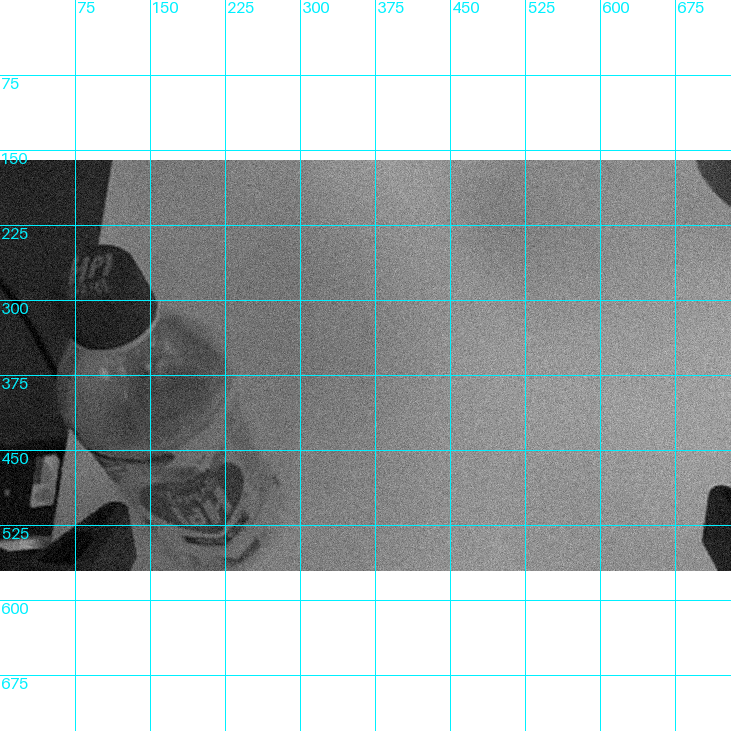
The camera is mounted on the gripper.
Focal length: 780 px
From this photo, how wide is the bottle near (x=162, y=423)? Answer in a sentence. Width-wise, the bottle near (x=162, y=423) comes in at 6.1 cm.
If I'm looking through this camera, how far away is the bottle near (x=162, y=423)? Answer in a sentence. The bottle near (x=162, y=423) appears at a camera distance of 29.1 cm.
